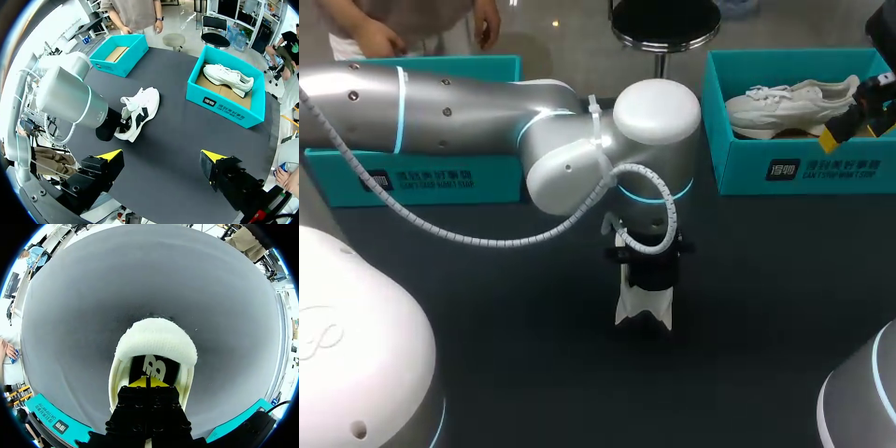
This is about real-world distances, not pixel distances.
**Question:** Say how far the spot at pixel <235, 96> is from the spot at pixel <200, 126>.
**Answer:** roughly 266 millimetres

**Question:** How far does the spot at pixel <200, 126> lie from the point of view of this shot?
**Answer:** roughly 440 millimetres

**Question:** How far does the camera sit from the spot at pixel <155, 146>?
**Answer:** roughly 467 millimetres

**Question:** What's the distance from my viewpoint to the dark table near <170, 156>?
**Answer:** roughly 433 millimetres

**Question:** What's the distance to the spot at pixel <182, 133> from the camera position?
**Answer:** roughly 453 millimetres

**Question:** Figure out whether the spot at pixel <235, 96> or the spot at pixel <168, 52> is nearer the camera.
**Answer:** the spot at pixel <235, 96>

